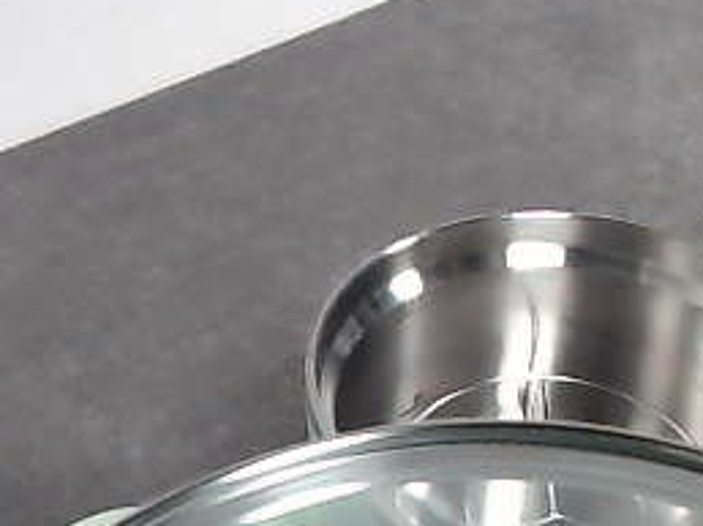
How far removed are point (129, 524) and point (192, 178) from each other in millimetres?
512

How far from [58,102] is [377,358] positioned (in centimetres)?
37.7

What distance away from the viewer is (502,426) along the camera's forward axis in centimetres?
18.3

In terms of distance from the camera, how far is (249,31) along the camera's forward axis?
77.3 cm

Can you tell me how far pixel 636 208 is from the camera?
2.176 feet

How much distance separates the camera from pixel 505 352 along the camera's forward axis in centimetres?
41.9

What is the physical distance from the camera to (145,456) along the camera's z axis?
516 millimetres

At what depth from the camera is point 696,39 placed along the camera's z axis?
0.809 meters

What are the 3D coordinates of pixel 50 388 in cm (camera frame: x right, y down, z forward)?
(-12.9, 5.5, 54.9)

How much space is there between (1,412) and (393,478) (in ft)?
1.279

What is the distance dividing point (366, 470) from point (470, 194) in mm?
498

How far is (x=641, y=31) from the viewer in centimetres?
81.4

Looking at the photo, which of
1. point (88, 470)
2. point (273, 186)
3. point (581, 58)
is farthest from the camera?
point (581, 58)

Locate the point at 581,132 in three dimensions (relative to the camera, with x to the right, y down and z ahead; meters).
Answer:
(0.133, -0.076, 0.721)

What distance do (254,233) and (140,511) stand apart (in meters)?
0.468

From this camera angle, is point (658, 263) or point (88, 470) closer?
point (658, 263)

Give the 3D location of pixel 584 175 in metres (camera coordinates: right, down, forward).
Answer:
(0.129, -0.049, 0.686)

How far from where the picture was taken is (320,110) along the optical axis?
0.731 meters

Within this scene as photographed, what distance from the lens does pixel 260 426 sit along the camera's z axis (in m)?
0.531

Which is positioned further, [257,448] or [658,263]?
[257,448]

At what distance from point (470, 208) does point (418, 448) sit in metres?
0.485

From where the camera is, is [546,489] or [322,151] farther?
[322,151]

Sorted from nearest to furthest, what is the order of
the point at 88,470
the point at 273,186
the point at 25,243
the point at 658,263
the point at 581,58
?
1. the point at 658,263
2. the point at 88,470
3. the point at 25,243
4. the point at 273,186
5. the point at 581,58
